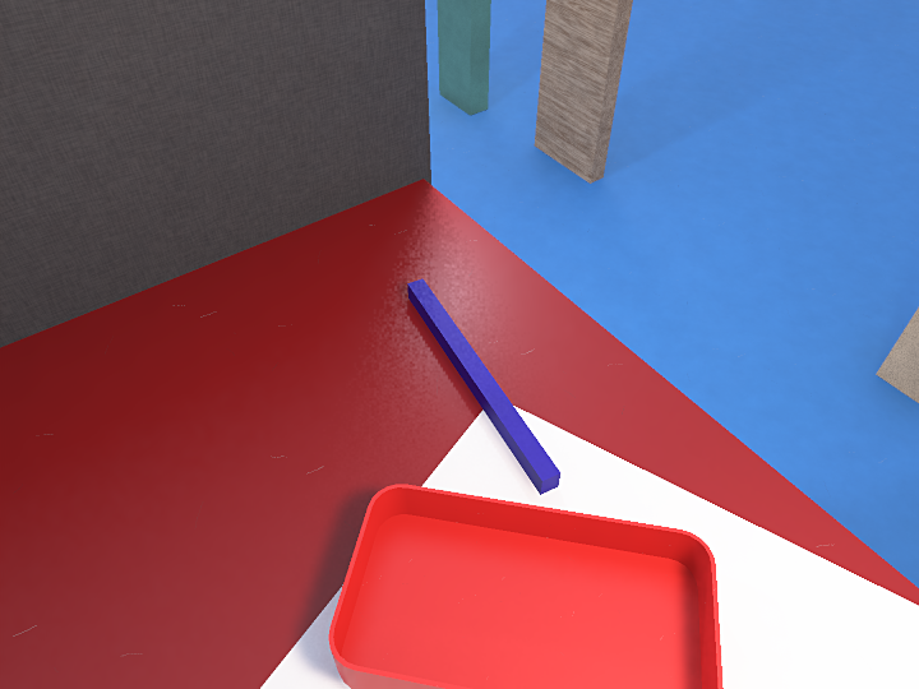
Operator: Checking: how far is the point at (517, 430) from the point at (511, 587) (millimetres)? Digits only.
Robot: 134
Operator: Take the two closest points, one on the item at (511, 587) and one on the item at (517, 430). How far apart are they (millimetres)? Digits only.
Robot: 37
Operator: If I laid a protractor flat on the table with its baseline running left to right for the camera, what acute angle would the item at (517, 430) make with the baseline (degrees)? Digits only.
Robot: 63
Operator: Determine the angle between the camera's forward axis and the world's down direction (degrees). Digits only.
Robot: 43
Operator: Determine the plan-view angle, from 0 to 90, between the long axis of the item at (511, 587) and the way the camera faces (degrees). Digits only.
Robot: 79
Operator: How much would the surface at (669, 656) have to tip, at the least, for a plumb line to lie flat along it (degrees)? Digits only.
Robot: 90
